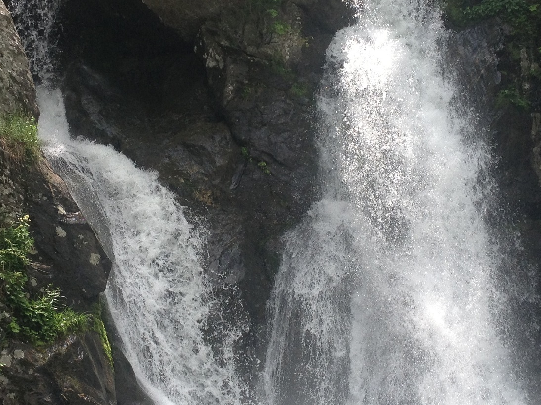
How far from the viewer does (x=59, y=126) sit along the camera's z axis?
1334 cm

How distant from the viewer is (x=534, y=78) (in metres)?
14.5

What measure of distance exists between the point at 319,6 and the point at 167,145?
407cm

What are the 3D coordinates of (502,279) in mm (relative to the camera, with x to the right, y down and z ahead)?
(3865, 1268, 13600)

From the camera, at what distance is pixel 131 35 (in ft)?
47.9

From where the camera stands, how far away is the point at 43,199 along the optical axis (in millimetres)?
9583

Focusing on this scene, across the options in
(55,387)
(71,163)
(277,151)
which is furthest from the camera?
(277,151)

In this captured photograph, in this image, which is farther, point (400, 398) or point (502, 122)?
point (502, 122)

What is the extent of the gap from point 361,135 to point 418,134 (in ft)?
3.43

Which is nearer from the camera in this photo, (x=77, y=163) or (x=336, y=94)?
(x=77, y=163)

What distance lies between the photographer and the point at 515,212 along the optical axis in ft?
45.9

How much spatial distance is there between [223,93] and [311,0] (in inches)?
101

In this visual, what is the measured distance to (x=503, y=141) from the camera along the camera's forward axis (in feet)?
47.1

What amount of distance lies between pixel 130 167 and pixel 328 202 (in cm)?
334

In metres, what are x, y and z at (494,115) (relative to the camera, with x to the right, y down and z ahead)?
(4.02, -1.57, 14.49)

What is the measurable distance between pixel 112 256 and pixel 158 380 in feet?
5.76

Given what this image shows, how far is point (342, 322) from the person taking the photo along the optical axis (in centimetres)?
1261

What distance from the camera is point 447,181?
13988 millimetres

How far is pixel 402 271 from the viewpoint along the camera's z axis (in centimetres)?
1314

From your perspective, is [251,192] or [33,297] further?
[251,192]

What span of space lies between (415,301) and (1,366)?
6896 mm

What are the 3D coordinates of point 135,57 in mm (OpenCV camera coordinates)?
(-2491, -2690, 14707)

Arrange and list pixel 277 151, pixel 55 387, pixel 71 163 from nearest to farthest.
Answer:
pixel 55 387, pixel 71 163, pixel 277 151
